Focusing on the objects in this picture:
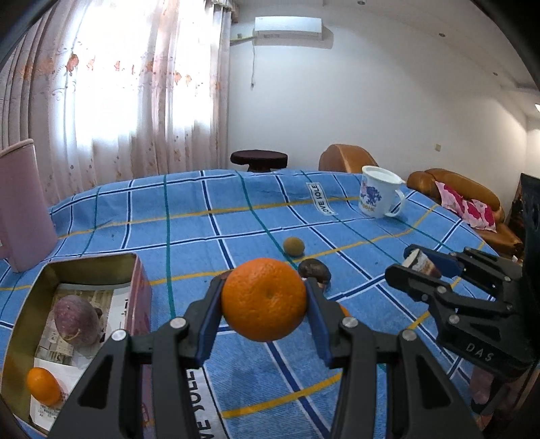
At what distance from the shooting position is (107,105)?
741mm

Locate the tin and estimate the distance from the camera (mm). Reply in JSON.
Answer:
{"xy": [88, 266], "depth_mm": 171}

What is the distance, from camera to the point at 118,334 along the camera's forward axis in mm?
60

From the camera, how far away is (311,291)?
0.331ft

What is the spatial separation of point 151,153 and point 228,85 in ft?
4.75

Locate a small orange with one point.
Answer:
(44, 385)

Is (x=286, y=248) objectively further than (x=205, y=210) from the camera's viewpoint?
No

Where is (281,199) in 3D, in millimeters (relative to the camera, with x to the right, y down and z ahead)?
(35, -63, 409)

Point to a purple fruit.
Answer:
(77,319)

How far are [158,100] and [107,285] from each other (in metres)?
1.44

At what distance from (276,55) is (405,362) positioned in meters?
2.78

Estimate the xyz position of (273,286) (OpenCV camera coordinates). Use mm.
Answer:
(5, 27, 96)

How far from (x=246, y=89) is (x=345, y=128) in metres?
1.28

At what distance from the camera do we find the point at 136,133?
1.05m

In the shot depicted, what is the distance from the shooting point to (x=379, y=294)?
0.685 feet

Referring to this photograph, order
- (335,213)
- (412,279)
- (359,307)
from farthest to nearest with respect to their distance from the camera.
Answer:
(335,213)
(359,307)
(412,279)

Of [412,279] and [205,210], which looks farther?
[205,210]

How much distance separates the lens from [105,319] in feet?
0.49

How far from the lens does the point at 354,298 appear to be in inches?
8.20

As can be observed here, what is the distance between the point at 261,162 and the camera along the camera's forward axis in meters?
1.99

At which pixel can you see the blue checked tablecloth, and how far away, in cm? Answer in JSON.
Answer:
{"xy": [209, 209], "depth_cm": 36.3}
